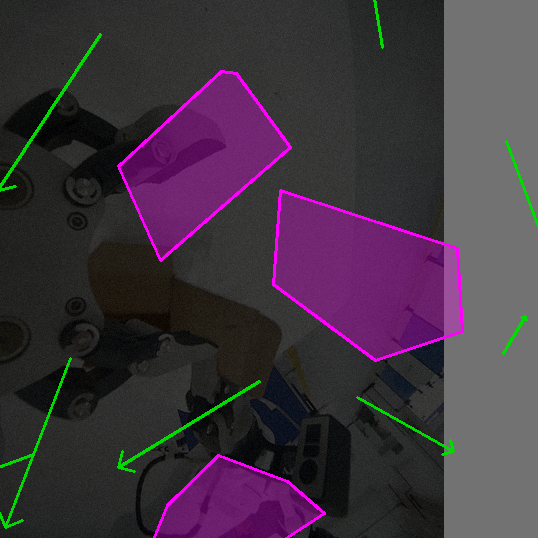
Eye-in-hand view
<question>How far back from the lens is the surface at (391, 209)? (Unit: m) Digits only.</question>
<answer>1.7</answer>
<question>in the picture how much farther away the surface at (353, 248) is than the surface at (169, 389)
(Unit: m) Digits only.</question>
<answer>1.3</answer>
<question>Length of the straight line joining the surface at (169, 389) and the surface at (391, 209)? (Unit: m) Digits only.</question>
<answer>2.2</answer>
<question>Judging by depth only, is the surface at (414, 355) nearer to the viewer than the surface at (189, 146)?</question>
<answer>no</answer>
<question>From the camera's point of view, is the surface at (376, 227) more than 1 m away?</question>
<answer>yes</answer>
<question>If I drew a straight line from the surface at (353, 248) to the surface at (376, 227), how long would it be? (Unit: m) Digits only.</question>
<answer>0.3</answer>
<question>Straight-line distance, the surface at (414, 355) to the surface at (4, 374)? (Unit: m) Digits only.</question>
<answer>6.0</answer>
